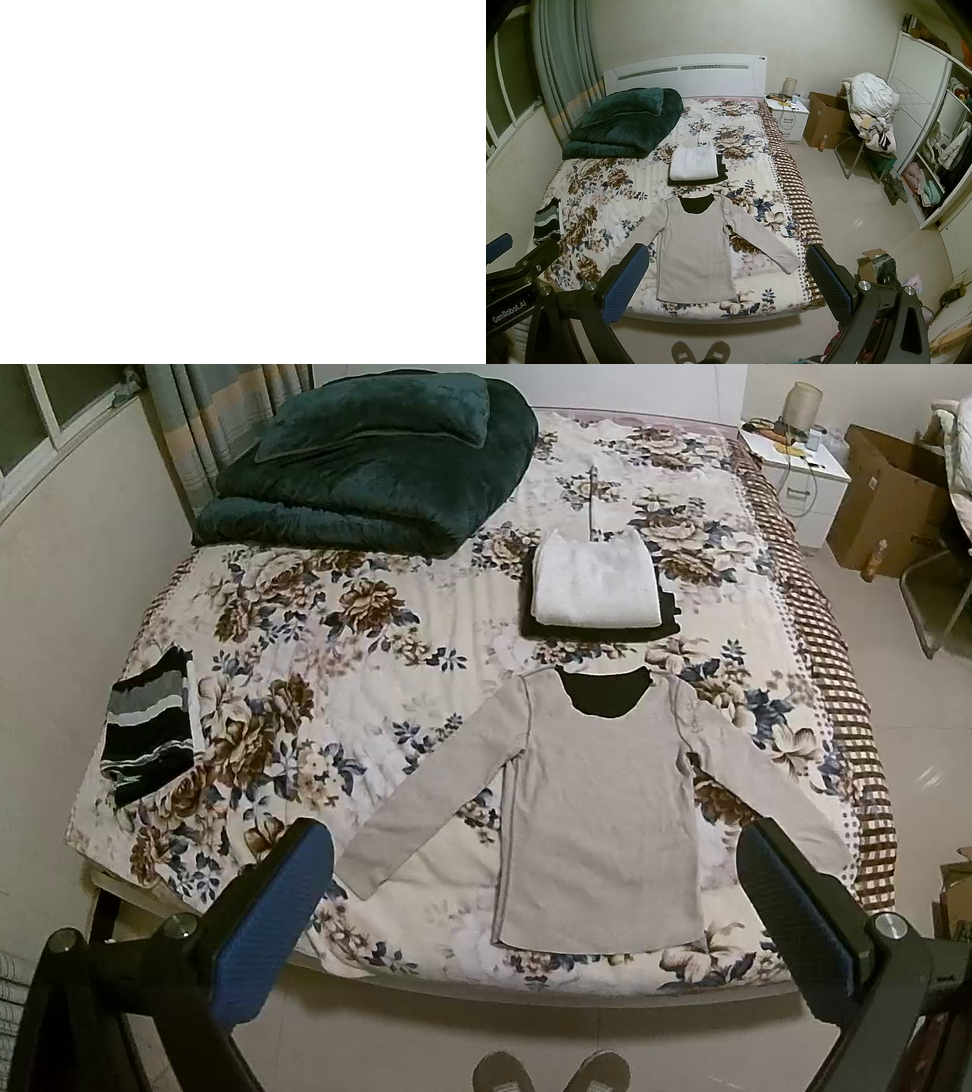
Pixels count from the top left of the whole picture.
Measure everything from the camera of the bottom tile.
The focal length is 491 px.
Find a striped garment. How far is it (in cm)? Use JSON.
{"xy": [149, 728], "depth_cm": 72.5}
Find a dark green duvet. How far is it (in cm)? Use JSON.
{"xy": [378, 464], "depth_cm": 105.0}
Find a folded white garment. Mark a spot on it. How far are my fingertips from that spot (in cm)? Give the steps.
Where the fingertips would meet: at (531, 803), depth ~ 13.1 cm
Folded white garment: at (593, 581), depth ~ 91.2 cm
Forward = object depth - fingertip depth = 91.2 - 13.1 = 78.1 cm
Right of the fingertips ~ 11.7 cm
Down from the fingertips ~ -21.4 cm
Total distance = sqrt(forward**2 + right**2 + down**2) = sqrt(78.1**2 + 11.7**2 + (-21.4)**2) = 81.8 cm
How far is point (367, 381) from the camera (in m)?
1.166
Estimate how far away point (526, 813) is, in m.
0.709
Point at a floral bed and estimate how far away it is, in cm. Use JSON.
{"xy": [305, 648], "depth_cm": 89.5}
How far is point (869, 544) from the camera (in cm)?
167.0
